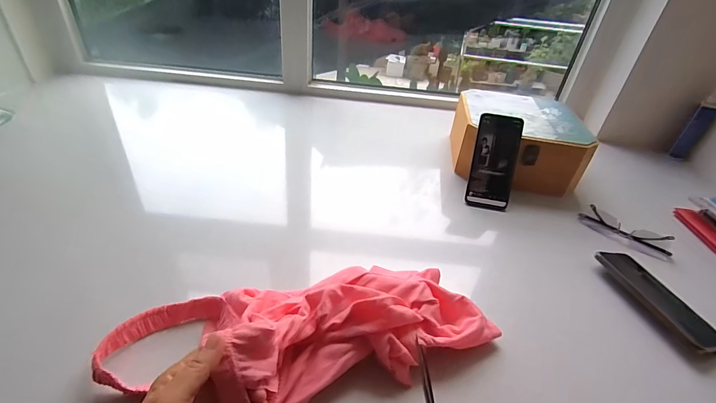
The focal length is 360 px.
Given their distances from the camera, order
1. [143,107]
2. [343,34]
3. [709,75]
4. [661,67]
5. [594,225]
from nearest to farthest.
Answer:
[594,225] → [709,75] → [661,67] → [143,107] → [343,34]

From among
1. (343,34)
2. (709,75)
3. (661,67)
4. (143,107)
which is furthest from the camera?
(343,34)

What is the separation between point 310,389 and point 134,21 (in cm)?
150.9

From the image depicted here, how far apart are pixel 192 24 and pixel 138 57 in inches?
9.00

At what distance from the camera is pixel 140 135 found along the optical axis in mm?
1321

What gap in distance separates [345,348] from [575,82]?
99.6cm

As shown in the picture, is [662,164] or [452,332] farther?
[662,164]

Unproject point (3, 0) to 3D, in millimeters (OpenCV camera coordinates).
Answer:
(-857, -486, 866)

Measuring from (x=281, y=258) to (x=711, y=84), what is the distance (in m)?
1.378

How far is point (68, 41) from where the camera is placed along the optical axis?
3.479 feet

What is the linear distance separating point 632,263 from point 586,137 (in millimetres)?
240

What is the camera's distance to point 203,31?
1.339 meters

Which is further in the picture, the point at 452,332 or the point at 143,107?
the point at 143,107

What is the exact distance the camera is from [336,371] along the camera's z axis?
35.6cm

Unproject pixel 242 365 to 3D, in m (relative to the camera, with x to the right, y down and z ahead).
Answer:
(-0.095, 0.134, 0.294)

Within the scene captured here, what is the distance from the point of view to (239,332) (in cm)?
30.2

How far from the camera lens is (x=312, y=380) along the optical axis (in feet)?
1.148

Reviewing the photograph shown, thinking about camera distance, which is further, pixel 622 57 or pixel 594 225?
pixel 622 57

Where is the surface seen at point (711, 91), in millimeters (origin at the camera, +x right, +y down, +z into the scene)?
(847, -264, 858)

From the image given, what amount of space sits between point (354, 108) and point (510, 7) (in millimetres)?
928

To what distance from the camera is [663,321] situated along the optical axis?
0.458 metres

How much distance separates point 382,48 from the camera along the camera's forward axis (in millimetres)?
1500

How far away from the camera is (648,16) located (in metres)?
0.805
